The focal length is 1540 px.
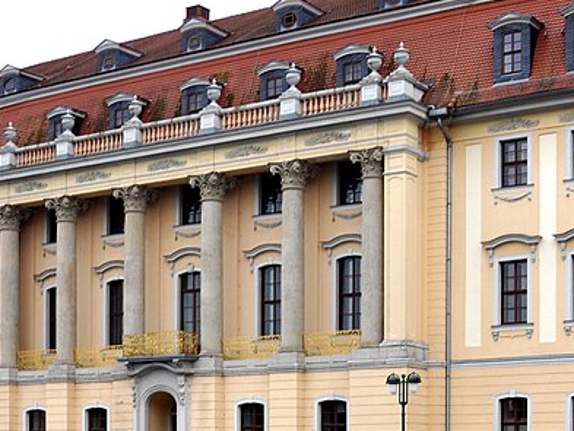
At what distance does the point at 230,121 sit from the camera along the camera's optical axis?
48.1 meters

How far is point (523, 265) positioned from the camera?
42.9 meters

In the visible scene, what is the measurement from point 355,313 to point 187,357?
5.55 meters

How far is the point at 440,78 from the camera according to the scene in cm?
4509

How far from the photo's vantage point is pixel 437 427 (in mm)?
43719

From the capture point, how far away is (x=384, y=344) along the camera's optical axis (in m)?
43.4

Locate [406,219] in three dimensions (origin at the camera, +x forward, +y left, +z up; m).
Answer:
(43.65, -3.41, -0.12)

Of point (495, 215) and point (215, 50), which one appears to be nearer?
point (495, 215)

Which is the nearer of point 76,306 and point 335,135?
point 335,135

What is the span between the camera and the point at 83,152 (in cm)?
5180

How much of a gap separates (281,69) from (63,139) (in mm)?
8276

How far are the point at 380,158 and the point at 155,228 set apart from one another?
32.9 ft

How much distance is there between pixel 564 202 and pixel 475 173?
3.08m

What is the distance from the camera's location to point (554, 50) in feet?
141

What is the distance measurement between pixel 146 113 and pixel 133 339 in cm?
789

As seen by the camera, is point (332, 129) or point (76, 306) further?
point (76, 306)

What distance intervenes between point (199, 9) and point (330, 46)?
12.1 meters

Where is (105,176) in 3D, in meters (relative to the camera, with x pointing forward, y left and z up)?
(50.77, 5.88, 1.28)

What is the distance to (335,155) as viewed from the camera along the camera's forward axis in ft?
147

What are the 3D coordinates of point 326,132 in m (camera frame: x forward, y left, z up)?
(45.14, -1.16, 2.44)

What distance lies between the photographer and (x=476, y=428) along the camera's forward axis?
141 ft
